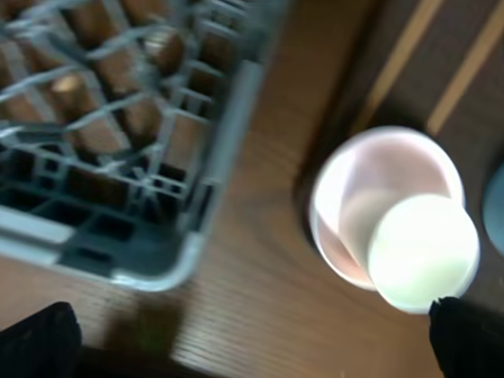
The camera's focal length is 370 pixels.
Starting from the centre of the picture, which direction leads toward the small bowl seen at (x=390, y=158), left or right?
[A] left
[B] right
B

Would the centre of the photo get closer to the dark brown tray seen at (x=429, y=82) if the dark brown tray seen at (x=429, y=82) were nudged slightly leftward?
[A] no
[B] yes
B

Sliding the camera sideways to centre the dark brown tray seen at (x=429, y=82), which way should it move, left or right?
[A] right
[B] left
A

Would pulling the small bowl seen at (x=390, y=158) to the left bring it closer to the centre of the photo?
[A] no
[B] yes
B

